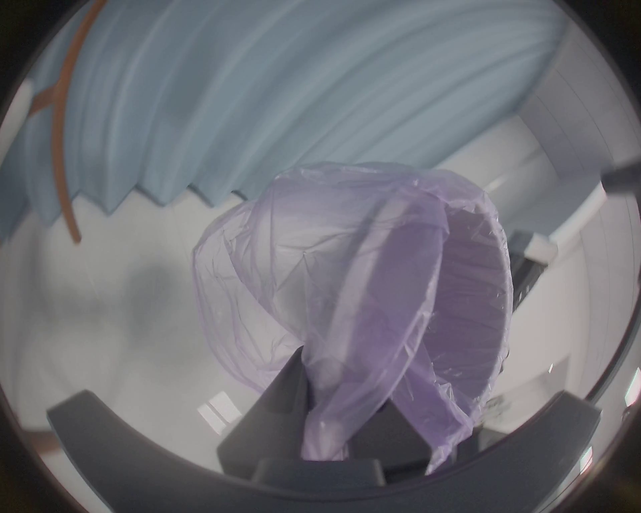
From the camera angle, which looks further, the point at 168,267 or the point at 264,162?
the point at 264,162

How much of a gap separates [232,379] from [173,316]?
22.3cm

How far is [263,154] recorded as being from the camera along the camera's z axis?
1.962ft

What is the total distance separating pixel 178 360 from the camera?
0.298 meters

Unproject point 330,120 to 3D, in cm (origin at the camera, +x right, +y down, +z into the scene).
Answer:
(3.7, -49.3, 52.5)

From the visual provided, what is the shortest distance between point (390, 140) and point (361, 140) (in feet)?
0.788

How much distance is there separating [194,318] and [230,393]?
21.8cm

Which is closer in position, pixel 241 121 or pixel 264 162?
pixel 241 121

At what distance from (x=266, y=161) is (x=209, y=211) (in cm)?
30.0

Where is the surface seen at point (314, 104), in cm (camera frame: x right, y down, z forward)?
(-1.7, -52.6, 47.6)

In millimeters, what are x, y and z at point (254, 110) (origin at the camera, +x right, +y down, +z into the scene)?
(-179, -401, 370)

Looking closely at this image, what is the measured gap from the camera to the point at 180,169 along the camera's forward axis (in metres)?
0.367

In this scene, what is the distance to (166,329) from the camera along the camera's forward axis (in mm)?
314

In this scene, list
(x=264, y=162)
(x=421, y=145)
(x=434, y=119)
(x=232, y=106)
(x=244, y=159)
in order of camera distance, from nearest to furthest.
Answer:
(x=232, y=106), (x=244, y=159), (x=264, y=162), (x=434, y=119), (x=421, y=145)

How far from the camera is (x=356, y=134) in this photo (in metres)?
0.679

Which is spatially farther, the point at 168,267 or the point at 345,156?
the point at 345,156

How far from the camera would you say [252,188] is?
2.309 feet

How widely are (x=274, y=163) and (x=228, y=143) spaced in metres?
0.238

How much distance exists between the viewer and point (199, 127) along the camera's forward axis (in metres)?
0.295

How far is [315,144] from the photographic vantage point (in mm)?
629

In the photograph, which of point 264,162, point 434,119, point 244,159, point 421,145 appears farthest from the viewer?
point 421,145

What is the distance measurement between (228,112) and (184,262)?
1.462ft

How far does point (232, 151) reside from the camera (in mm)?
447
